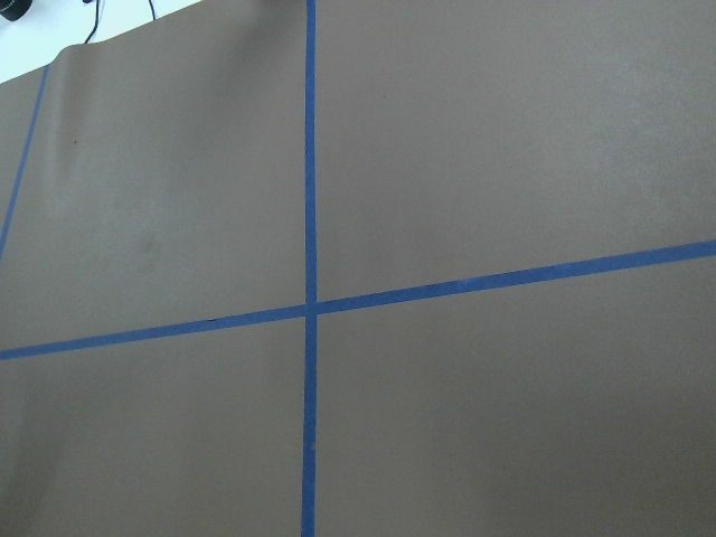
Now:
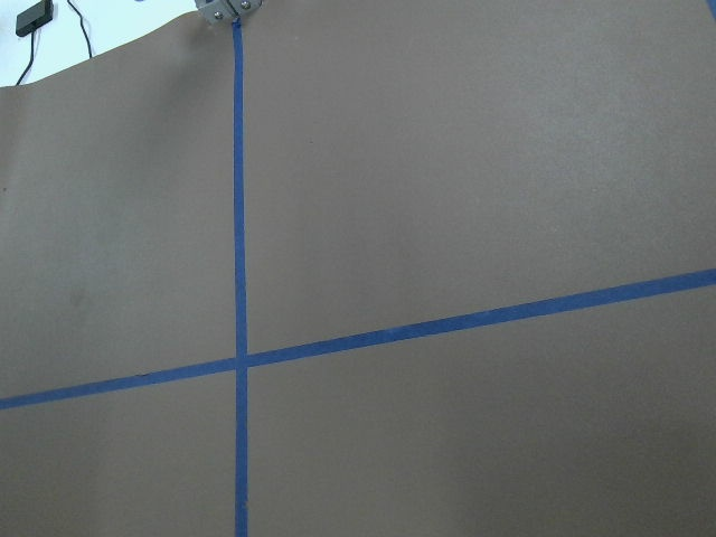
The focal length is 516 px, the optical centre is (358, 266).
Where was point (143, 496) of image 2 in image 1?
[211, 434]
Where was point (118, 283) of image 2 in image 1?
[187, 232]
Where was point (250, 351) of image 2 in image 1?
[319, 299]
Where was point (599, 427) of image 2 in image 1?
[686, 382]
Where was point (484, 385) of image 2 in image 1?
[564, 337]
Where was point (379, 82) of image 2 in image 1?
[457, 37]
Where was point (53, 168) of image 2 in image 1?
[123, 122]
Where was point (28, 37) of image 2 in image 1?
[93, 3]
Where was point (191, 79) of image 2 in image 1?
[262, 36]
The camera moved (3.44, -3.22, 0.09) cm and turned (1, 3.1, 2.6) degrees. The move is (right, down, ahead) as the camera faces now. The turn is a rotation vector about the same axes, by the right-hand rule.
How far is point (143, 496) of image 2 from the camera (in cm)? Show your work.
In image 1: (211, 434)
Lens distortion: small
Without the rotation = (211, 434) rotated by (-1, -3.1, -2.6) degrees = (188, 454)
Shift in x = 188 - 143 = 45 px
Pixels from centre = 188 - 358 = -170 px
Depth = (focal length × move right - pixels from centre × move ahead) / shift = (516 × 3.44 - (-170) × 0.09) / 45 = (1775.04 - (-15.3)) / 45 = 1790.34 / 45 = 39.8 cm
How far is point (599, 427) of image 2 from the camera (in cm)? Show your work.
In image 1: (686, 382)
Lens distortion: small
Without the rotation = (686, 382) rotated by (-1, -3.1, -2.6) degrees = (654, 374)
Shift in x = 654 - 599 = 55 px
Pixels from centre = 654 - 358 = 296 px
Depth = (focal length × move right - pixels from centre × move ahead) / shift = (516 × 3.44 - 296 × 0.09) / 55 = (1775.04 - 26.64) / 55 = 1748.4 / 55 = 31.8 cm
